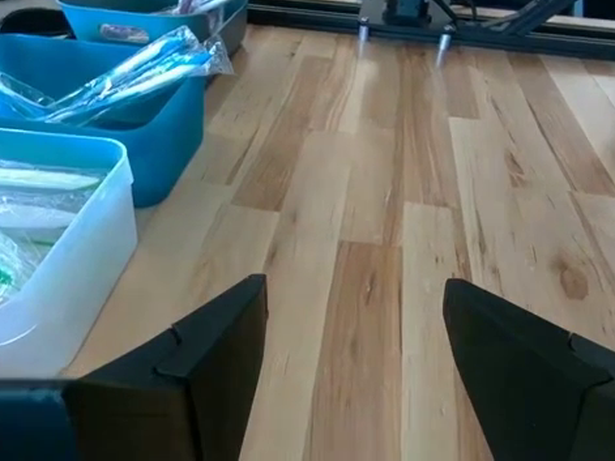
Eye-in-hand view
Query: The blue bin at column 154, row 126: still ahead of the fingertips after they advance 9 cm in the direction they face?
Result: Yes.
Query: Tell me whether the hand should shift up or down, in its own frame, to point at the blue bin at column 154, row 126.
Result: up
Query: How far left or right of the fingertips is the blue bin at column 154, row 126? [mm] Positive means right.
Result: -114
